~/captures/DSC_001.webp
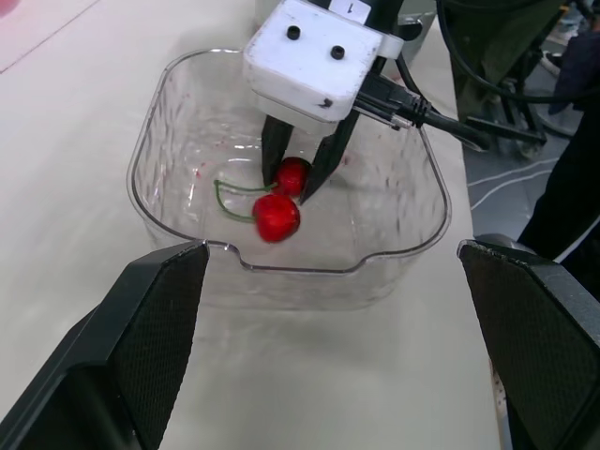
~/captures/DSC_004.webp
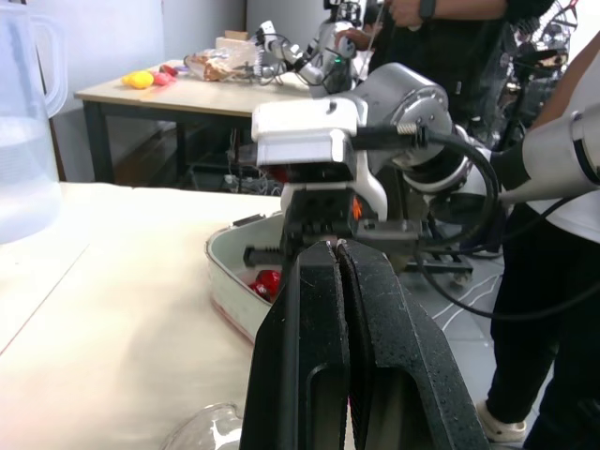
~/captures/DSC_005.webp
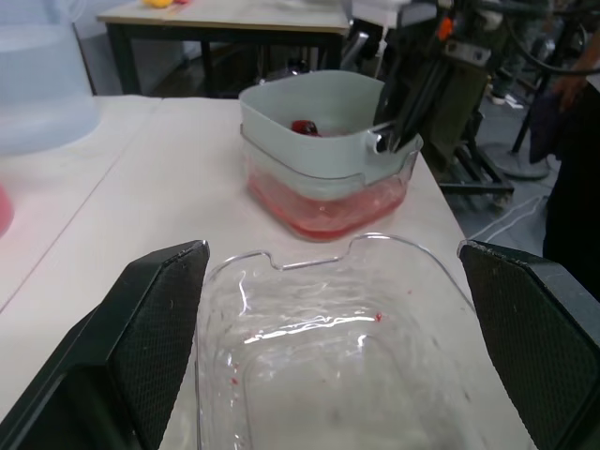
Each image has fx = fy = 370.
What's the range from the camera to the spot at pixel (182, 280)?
80 mm.
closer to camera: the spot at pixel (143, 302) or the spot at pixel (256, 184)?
The spot at pixel (143, 302).
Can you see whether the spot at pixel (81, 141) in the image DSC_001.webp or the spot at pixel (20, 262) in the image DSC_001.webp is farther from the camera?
The spot at pixel (81, 141) in the image DSC_001.webp.
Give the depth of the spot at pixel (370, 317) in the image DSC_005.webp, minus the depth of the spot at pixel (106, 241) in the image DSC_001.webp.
61 mm.
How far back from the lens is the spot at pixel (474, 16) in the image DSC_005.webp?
236 mm.
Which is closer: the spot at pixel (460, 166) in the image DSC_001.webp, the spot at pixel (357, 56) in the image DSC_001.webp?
The spot at pixel (357, 56) in the image DSC_001.webp.
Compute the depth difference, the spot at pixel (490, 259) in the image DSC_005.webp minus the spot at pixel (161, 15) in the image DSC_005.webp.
-1039 mm.
